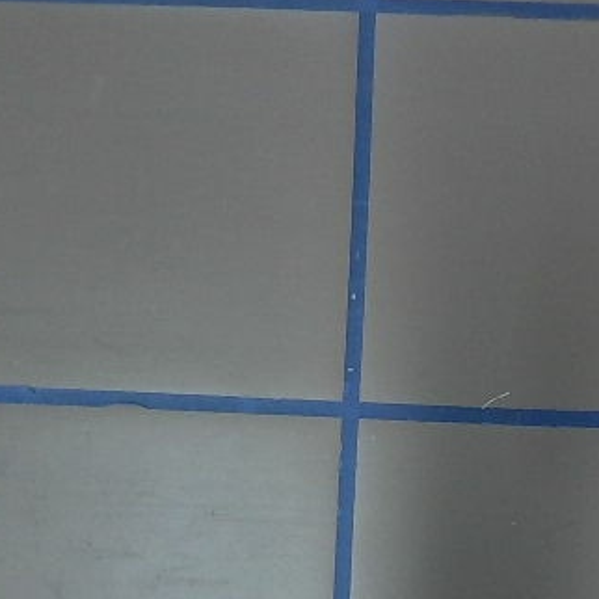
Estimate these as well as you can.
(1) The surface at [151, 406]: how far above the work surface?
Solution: about 0.0 centimeters
